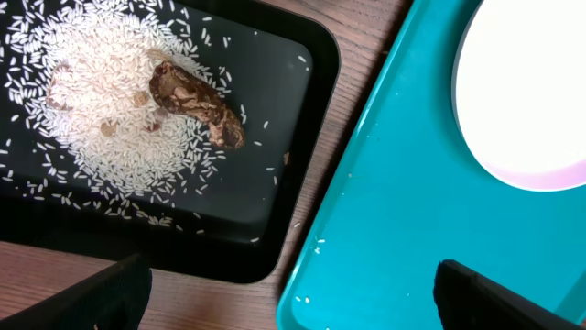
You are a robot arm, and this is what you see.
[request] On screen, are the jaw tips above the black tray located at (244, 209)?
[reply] No.
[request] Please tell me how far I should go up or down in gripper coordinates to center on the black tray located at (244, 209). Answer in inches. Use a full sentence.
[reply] The up/down offset of the black tray located at (244, 209) from the tool axis, in the gripper's own frame, is 2.6 inches down.
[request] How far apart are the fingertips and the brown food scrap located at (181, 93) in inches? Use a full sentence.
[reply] Distance from the claw tips to the brown food scrap located at (181, 93) is estimated at 5.6 inches.
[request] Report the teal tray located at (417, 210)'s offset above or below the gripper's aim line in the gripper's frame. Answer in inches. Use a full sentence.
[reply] In the gripper's own frame, the vertical correction needed to align with the teal tray located at (417, 210) is 3.0 inches down.
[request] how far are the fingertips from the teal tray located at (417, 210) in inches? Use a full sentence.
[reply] The gap between the jaw tips and the teal tray located at (417, 210) is about 7.7 inches.
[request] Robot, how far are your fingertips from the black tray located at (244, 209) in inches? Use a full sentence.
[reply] The straight-line distance between the gripper tips and the black tray located at (244, 209) is 6.0 inches.
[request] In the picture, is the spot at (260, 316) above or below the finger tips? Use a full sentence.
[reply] In the picture, the spot at (260, 316) is below the finger tips.
